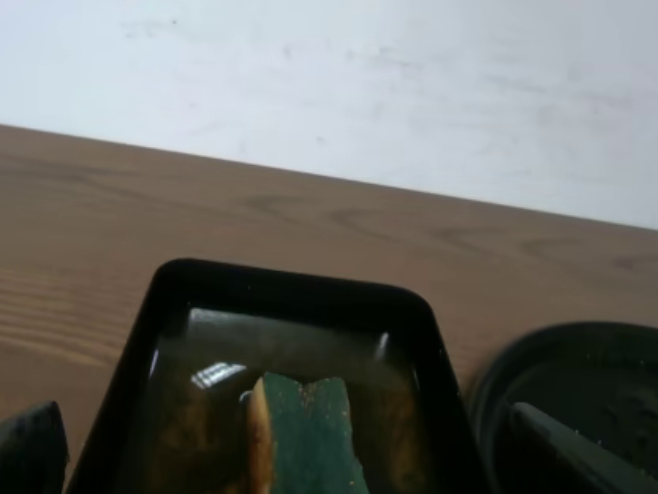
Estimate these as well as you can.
1. depth of the sponge seen at (310, 436)
25.3 centimetres.
2. The sponge seen at (310, 436): left or right of the hand?
Right.
